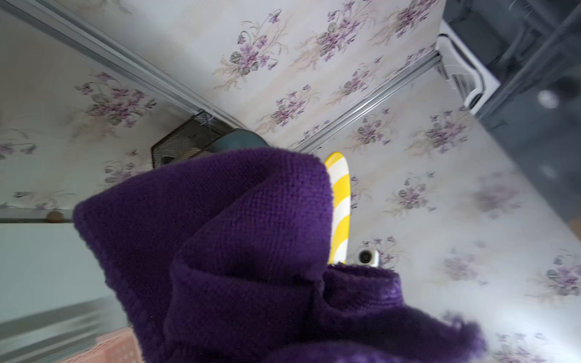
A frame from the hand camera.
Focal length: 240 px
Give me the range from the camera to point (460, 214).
It's about 721mm away.
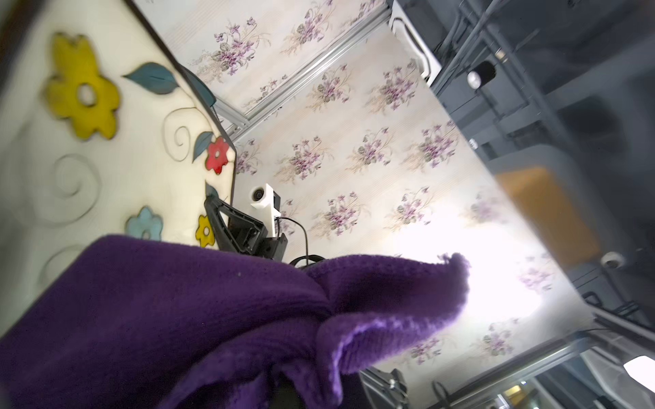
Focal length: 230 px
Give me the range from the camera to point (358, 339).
It's about 73mm away.
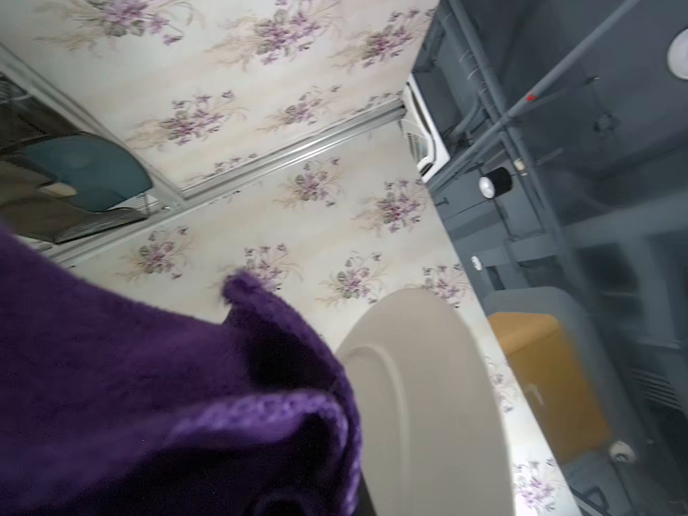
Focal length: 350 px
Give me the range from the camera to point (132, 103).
It's about 471mm away.
